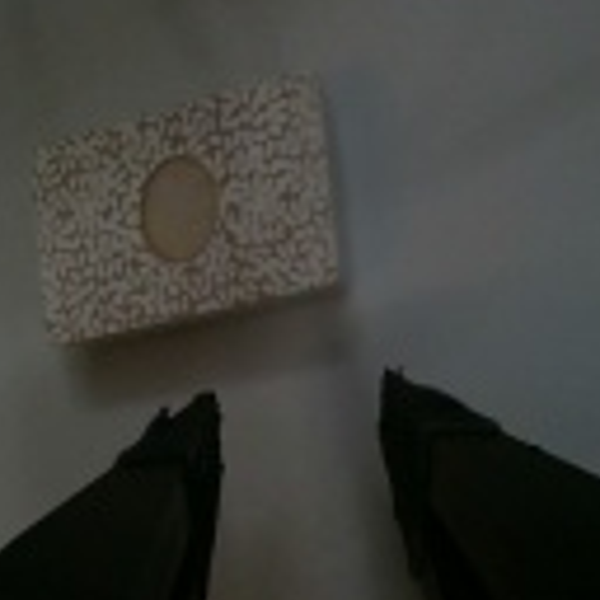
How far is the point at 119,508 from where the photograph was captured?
0.097m

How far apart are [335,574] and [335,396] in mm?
29

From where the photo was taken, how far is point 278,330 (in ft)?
0.548

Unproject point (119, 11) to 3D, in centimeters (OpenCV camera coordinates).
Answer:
(-4.5, -5.3, 18.1)

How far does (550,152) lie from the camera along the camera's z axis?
0.524 ft

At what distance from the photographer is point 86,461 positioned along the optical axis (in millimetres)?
172

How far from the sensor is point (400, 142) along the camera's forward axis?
0.166 meters

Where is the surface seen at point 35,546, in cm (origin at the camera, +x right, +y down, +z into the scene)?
(-3.2, 2.2, 8.7)

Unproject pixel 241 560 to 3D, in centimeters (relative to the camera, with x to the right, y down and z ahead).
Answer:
(-1.3, 4.4, 16.4)

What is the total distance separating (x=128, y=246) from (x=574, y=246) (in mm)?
94

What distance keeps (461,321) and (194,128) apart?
65mm

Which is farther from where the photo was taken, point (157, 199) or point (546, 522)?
point (157, 199)

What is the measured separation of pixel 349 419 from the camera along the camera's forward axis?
162 mm

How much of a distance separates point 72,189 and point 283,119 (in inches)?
1.88

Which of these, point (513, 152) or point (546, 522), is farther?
point (513, 152)

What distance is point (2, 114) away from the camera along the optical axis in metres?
0.185

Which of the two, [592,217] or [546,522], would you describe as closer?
[546,522]

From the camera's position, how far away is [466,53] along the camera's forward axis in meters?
0.165

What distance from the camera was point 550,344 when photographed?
15.6 centimetres

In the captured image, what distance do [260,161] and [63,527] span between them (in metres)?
0.078

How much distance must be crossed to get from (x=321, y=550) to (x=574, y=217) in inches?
2.98
